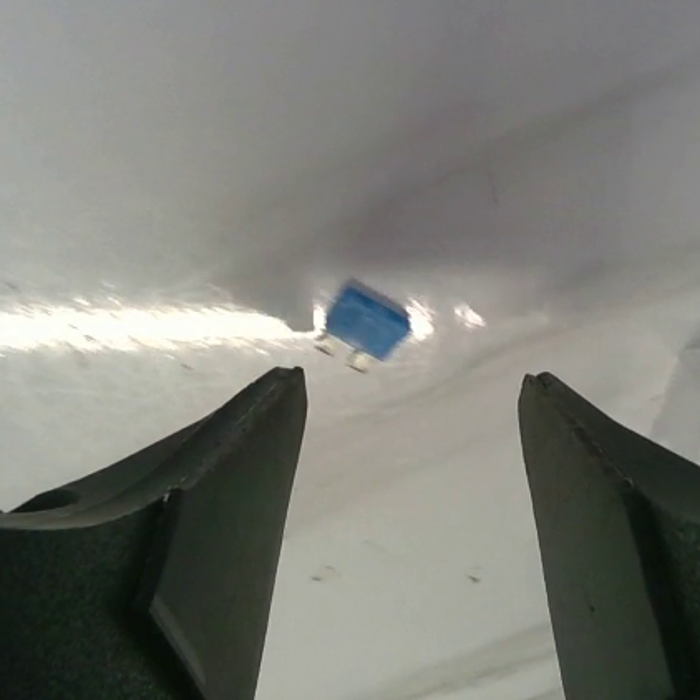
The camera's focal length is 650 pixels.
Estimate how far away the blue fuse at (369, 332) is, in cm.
16.0
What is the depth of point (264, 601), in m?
0.12
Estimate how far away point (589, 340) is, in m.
0.17
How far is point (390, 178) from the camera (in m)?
0.14
